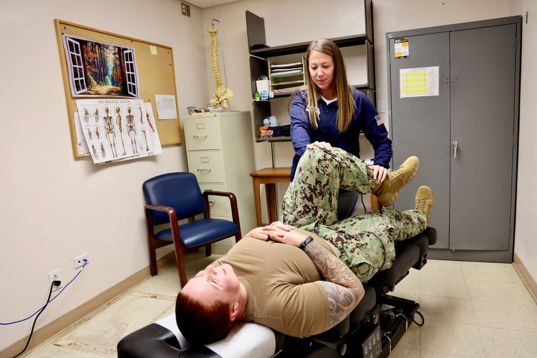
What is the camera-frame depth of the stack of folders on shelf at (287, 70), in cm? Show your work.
Edges: (269, 71), (304, 68)
True size across the view ~ 31.5 cm
Size in pixels = sqrt((304 - 269)**2 + (71 - 68)**2) = 35 px
Focal length ~ 380 px
Depth = focal length * true size / size in pixels = 380 * 31.5 / 35 = 342.0 cm
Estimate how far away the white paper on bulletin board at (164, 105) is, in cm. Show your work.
Edges: (166, 94), (166, 119)
True size across the view ~ 21.2 cm
Size in pixels = 119 - 94 = 25 px
Depth = focal length * true size / size in pixels = 380 * 21.2 / 25 = 322.2 cm
